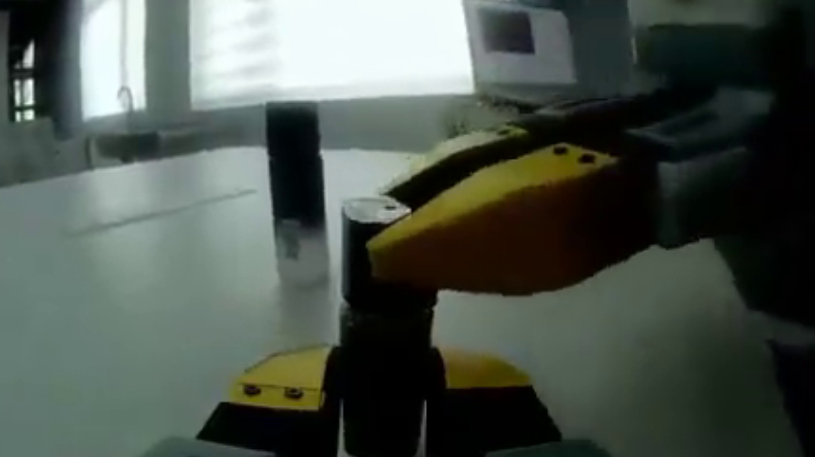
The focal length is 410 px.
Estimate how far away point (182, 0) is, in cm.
207.5
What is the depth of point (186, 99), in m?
2.134
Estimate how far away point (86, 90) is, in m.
3.025
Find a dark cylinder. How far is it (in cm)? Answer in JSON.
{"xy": [385, 313], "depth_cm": 9.7}
